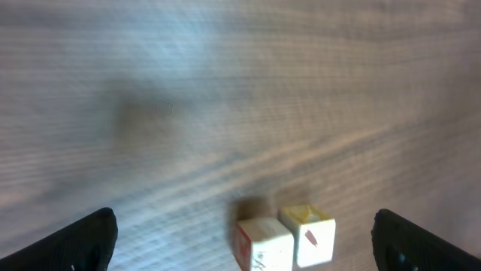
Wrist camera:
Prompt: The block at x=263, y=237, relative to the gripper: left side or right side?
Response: right

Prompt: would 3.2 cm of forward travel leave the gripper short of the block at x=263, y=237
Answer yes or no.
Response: yes

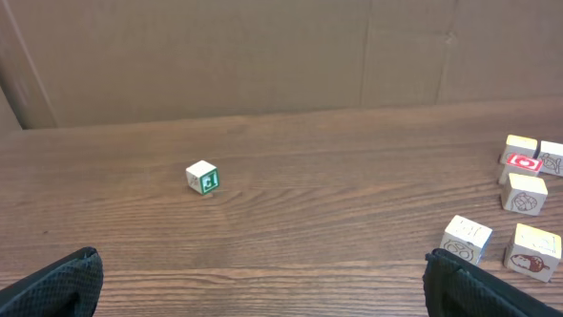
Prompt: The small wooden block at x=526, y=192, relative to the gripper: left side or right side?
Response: right

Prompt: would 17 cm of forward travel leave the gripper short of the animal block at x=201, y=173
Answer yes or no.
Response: yes

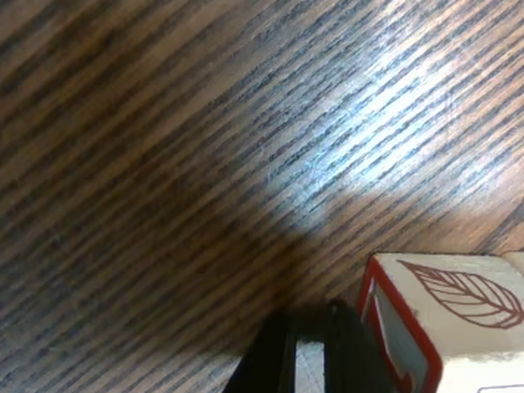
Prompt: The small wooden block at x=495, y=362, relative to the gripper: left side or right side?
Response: right

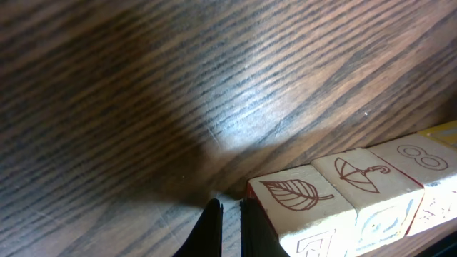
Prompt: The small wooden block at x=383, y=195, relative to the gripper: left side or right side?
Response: right

